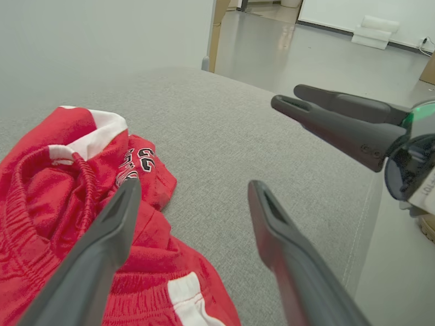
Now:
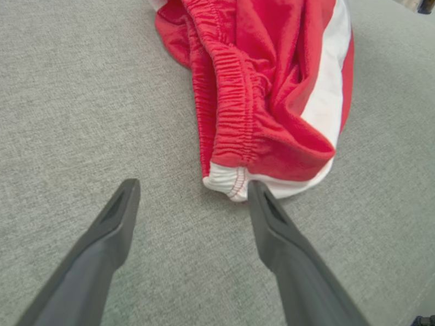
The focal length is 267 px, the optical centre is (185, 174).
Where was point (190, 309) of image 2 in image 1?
out of view
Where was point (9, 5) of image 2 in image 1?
out of view
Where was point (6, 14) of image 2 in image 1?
out of view
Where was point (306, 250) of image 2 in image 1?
on the gripper
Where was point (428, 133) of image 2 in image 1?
[251, 258]
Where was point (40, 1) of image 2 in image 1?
out of view
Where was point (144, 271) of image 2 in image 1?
out of view
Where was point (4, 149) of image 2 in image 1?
out of view
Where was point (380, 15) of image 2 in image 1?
[212, 116]
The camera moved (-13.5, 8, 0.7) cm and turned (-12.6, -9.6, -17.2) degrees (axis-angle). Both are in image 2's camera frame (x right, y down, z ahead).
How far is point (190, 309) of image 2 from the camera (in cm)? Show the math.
In image 1: out of view, so can't triangulate
Estimated depth ≈ 11.5 cm
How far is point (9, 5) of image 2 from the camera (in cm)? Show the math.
In image 1: out of view, so can't triangulate
Estimated depth ≈ 19.6 cm
